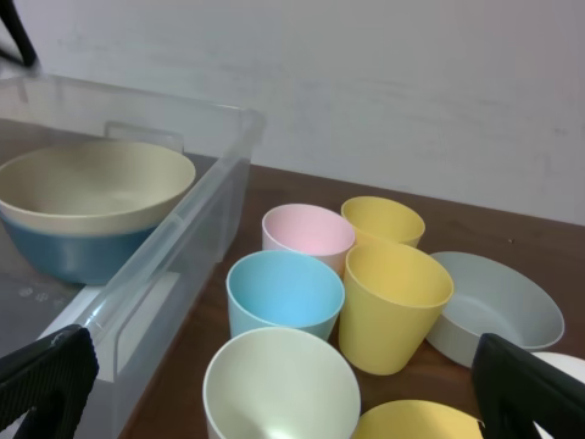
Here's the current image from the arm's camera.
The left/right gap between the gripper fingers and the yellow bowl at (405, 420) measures 2.9 in to the right.
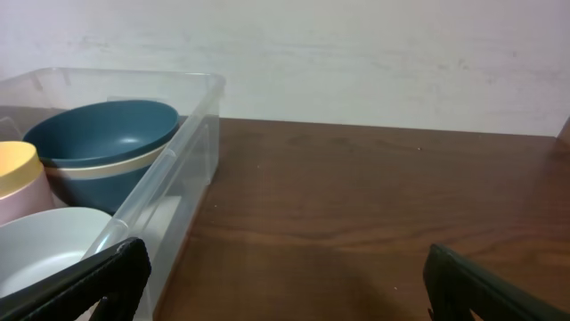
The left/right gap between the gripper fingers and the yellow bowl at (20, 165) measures 8.7 in to the left.
